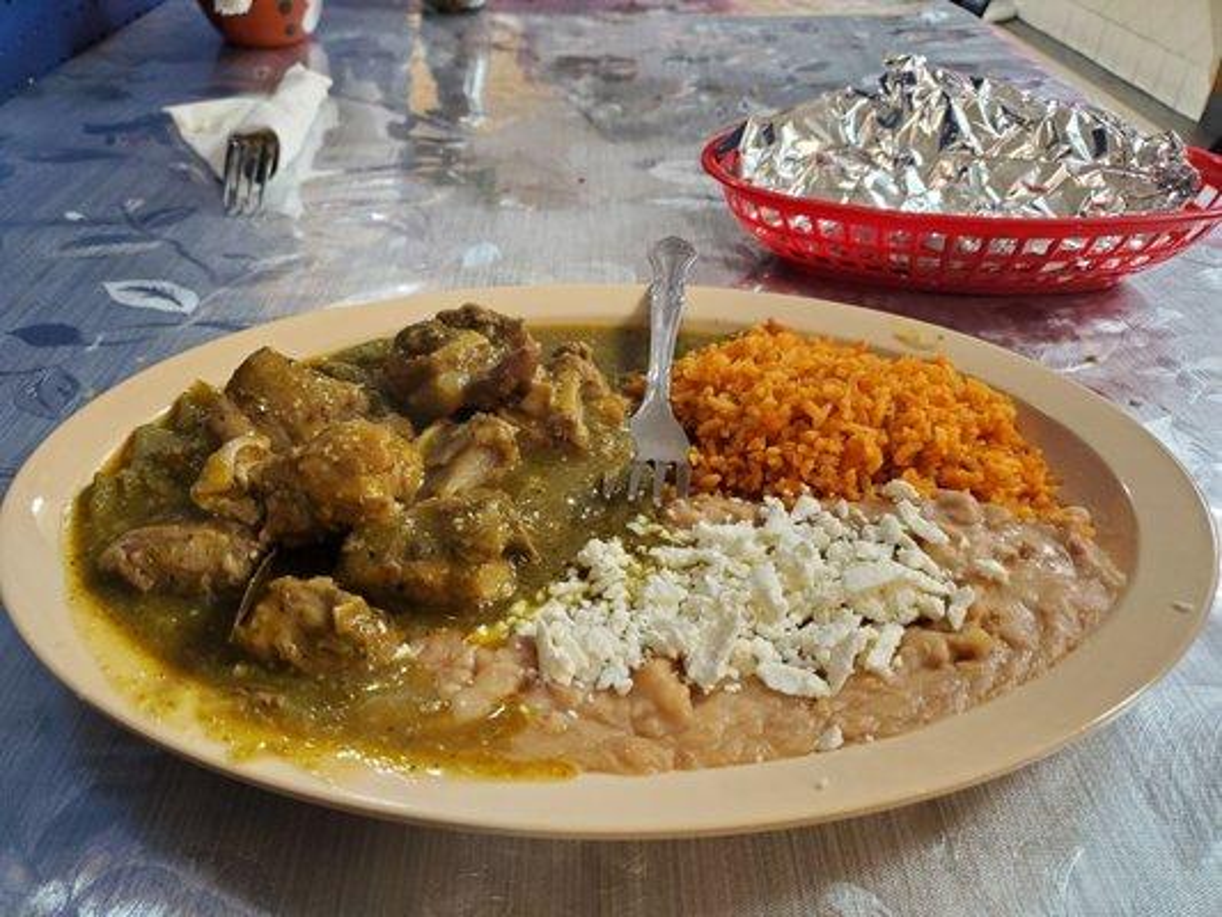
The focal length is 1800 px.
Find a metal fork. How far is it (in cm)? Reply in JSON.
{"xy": [654, 404], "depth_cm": 60.8}
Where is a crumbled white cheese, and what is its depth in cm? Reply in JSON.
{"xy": [748, 601], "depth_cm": 50.4}
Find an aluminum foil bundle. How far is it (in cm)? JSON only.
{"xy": [964, 152], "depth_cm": 80.0}
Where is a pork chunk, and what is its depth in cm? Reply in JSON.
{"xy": [439, 553], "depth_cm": 51.3}
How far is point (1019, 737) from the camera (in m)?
0.457
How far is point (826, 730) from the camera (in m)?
0.467
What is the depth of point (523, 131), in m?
0.980
